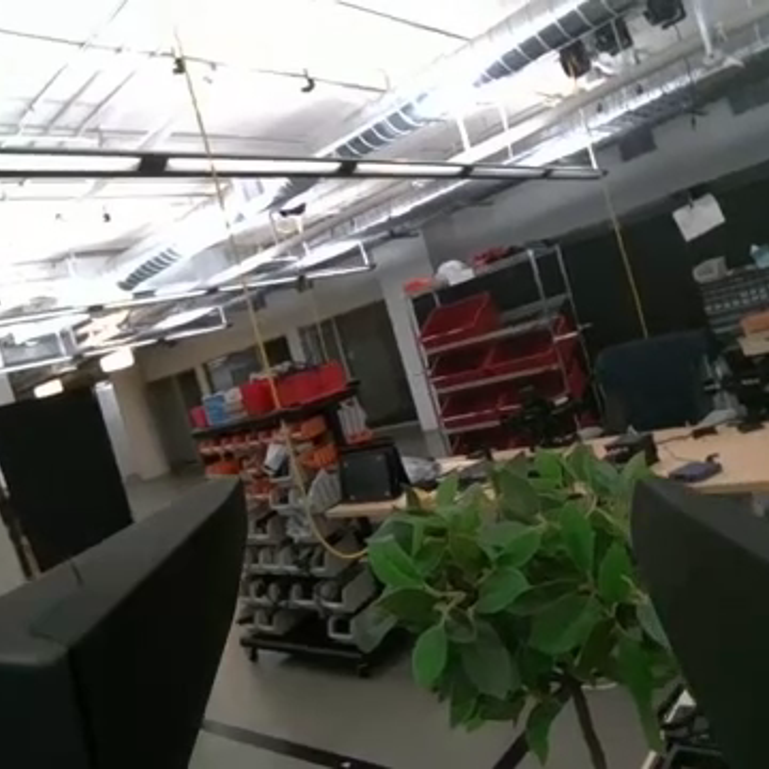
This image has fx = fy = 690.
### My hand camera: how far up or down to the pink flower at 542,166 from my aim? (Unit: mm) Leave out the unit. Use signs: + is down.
Not in view.

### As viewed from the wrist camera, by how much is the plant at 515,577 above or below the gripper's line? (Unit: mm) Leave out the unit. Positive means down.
+160

